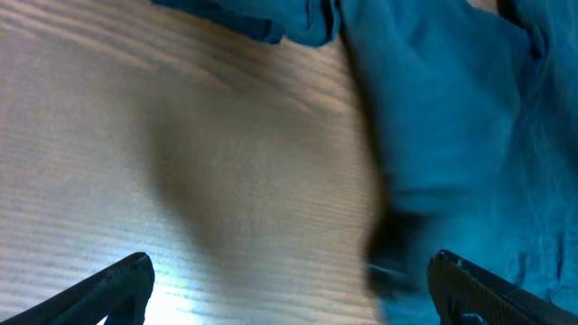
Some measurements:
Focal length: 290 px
> How much further along its pointing direction must the tool tip go to reach the level of the cloth located at 468,70? Answer in a sentence.
I'd say 26.2 centimetres.
> How far apart sideways are the gripper tips and the cloth located at 468,70, and in what direction? Reply in plain English.
19.5 centimetres to the right to line up with the cloth located at 468,70.
> Does pointing the jaws straight at the cloth located at 468,70 require an upward or a downward shift in the gripper camera image? Answer in a sentence.
Move the hand up.
